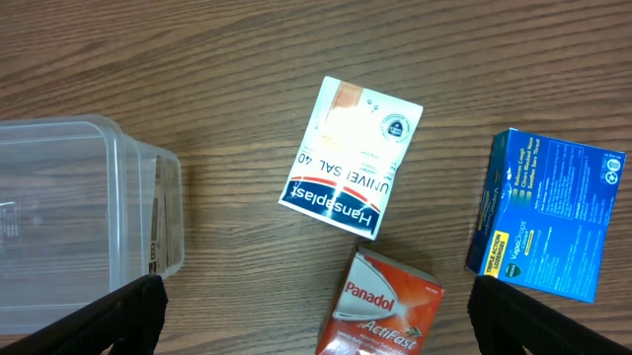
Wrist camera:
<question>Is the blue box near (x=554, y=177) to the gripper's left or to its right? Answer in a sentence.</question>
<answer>Compared with the jaws, the blue box near (x=554, y=177) is off to the right.</answer>
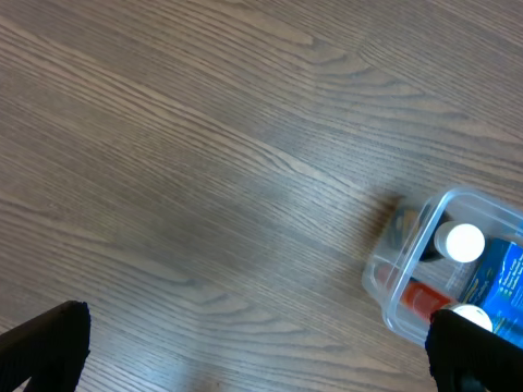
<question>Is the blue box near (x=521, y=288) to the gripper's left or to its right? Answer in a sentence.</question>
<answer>Compared with the jaws, the blue box near (x=521, y=288) is off to the right.</answer>
